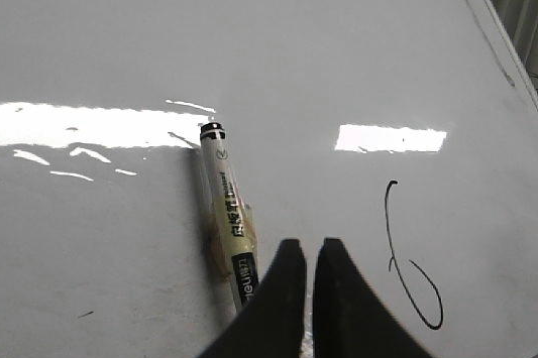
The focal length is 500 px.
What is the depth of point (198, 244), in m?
0.28
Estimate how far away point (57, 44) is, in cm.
28.3
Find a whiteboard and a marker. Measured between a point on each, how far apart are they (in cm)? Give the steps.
Whiteboard: pixel (340, 39), depth ≈ 45.7 cm
Marker: pixel (230, 216), depth ≈ 27.3 cm
Offset across the image ≈ 14.9 cm
Depth offset = 45.7 - 27.3 = 18.4 cm
Straight-line distance = √(offset across the image² + depth offset²) = √(14.9² + 18.4²) = 23.7 cm
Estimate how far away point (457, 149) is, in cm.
48.5
